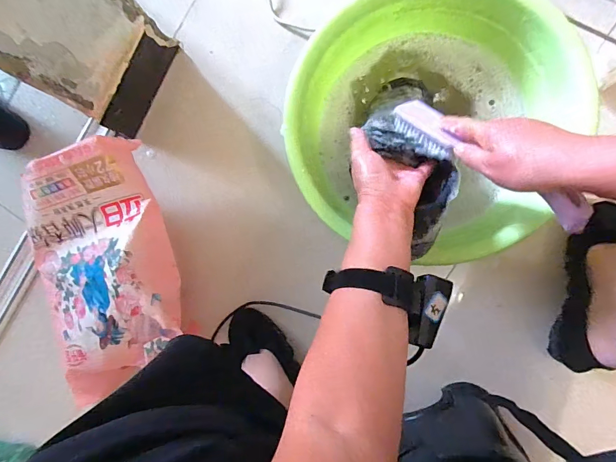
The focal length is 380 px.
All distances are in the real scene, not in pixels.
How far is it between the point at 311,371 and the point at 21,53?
1.518 feet

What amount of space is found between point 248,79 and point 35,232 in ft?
1.412

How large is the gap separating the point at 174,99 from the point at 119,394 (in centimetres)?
50.0

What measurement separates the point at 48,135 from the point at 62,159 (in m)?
0.264

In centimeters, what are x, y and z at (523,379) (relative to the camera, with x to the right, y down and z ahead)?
(32.1, 22.4, 60.4)

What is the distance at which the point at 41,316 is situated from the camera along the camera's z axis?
0.716 metres

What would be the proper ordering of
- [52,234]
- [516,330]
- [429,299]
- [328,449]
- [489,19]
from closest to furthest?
[328,449]
[429,299]
[489,19]
[52,234]
[516,330]

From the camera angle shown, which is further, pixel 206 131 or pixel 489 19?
pixel 206 131

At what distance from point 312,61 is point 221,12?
27.8 centimetres

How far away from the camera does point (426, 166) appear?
1.528 ft

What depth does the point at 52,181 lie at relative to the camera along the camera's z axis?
518 millimetres

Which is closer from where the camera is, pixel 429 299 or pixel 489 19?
pixel 429 299

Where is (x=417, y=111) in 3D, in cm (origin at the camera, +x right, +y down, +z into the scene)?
(12.9, -14.4, 47.0)

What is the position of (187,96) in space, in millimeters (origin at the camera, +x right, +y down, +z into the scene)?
(-212, -235, 642)

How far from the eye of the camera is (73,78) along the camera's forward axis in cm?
47.9

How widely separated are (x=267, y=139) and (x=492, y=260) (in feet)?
1.354

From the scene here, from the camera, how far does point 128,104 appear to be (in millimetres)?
604

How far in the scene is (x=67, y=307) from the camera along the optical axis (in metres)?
0.577

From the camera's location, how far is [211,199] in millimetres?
615

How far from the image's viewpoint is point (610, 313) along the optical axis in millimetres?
521

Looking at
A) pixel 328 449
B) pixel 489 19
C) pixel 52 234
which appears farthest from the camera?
pixel 52 234

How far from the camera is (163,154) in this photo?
64.2 cm

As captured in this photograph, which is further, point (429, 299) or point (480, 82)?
point (480, 82)
